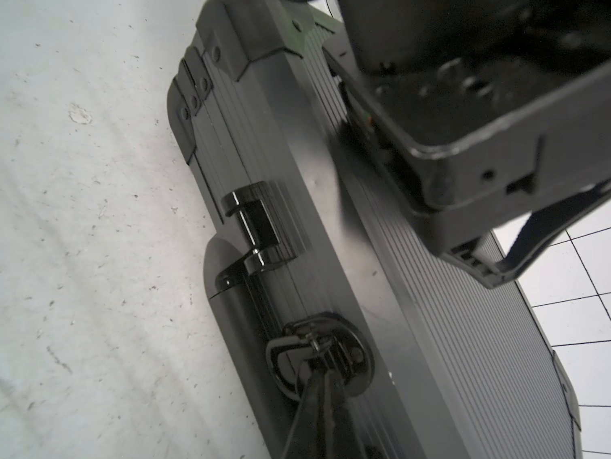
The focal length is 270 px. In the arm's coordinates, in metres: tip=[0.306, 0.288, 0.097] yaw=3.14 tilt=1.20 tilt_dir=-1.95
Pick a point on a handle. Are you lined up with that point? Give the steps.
Handle: pixel (255, 230)
Where the gripper would land if it went straight down: (222, 399)
Offset right in the image ≈ -0.031 m (as if seen from straight overhead; perspective puts the point's pixel right of the landing spot)
Offset up in the image ≈ 0.053 m
Image right, in the arm's axes = (cos(yaw), sin(yaw)) = (cos(3.14), sin(3.14)) = (-1.000, 0.002)
Image up, in the arm's axes = (-sin(yaw), cos(yaw)) = (-0.002, -1.000)
Move = offset right * image right + offset up * image up = -0.031 * (-1.000, 0.002) + 0.053 * (-0.002, -1.000) = (0.031, -0.053) m
Goal = tip + move = (0.306, 0.288) + (0.031, -0.053) = (0.337, 0.235) m
Length of the move = sqrt(0.031^2 + (-0.053)^2) = 0.061 m
Lined up (within 0.02 m)? 0.061 >= 0.02, so no
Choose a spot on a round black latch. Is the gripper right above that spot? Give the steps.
Round black latch: pixel (323, 352)
Where the gripper would land if it went straight down: (222, 399)
Offset right in the image ≈ -0.001 m
Offset up in the image ≈ 0.011 m
Image right, in the arm's axes = (cos(yaw), sin(yaw)) = (cos(3.14), sin(3.14)) = (-1.000, 0.002)
Image up, in the arm's axes = (-sin(yaw), cos(yaw)) = (-0.002, -1.000)
Move = offset right * image right + offset up * image up = -0.001 * (-1.000, 0.002) + 0.011 * (-0.002, -1.000) = (0.001, -0.011) m
Goal = tip + move = (0.306, 0.288) + (0.001, -0.011) = (0.307, 0.277) m
Length of the move = sqrt(0.001^2 + (-0.011)^2) = 0.011 m
Lined up (within 0.02 m)? 0.011 < 0.02, so yes
